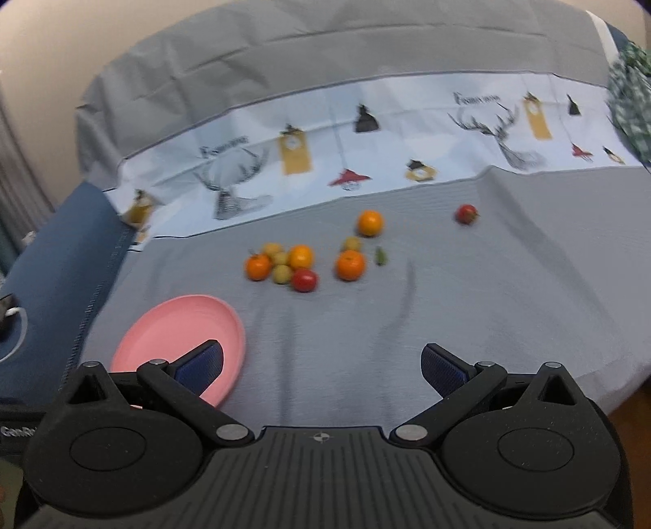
> From where this photo was taken, how far away is the spot at x=302, y=124? Answer in cm. Number only.
60
> What's the straight distance from the spot at x=93, y=430 over to the spot at x=370, y=392? Answer in cm. Number only.
26
> Work out how far the spot at x=398, y=263 is from the camera's viewpoint. Answer in cm. Number only.
40
> How long would a straight line from the spot at x=302, y=124 to the spot at x=400, y=307 be? Answer in cm. Number only.
46
> From the camera, how far is the spot at x=93, y=430? Answer in cm. Number only.
5
> Give the depth of the spot at x=271, y=63 relative to the camera. Answer in cm. Number only.
52
> Could you estimate how far the spot at x=400, y=307 is from the camera? Answer in cm. Number only.
35
> Tell me the distance from the viewpoint to the spot at x=370, y=392. Answer in cm. Number only.
28
